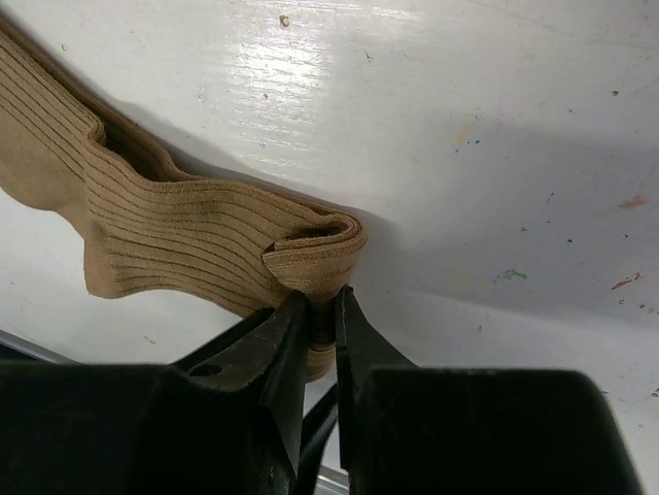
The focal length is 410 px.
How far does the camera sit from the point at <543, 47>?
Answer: 9.2 centimetres
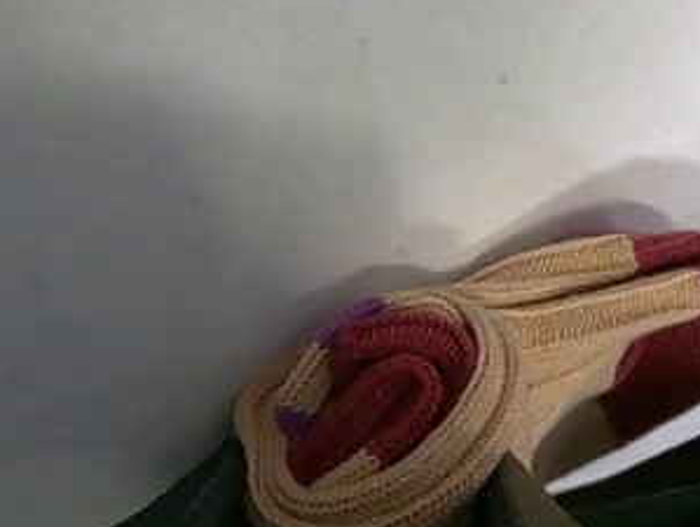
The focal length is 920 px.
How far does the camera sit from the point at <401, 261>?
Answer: 15.3 centimetres
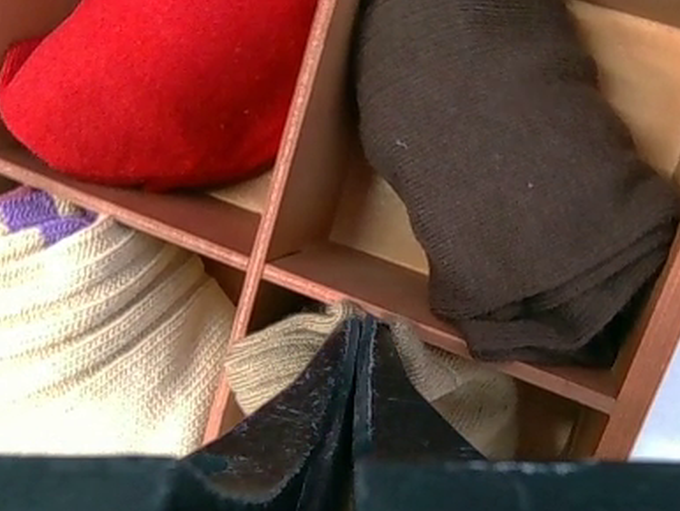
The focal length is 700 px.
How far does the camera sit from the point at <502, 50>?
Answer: 13.9 centimetres
